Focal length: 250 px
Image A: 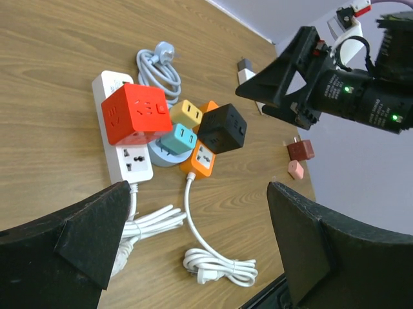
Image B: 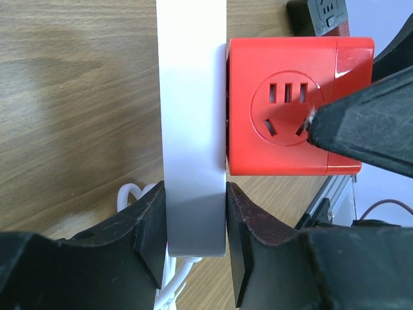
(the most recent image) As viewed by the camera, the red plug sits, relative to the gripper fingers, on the right.
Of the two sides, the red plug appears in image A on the left.
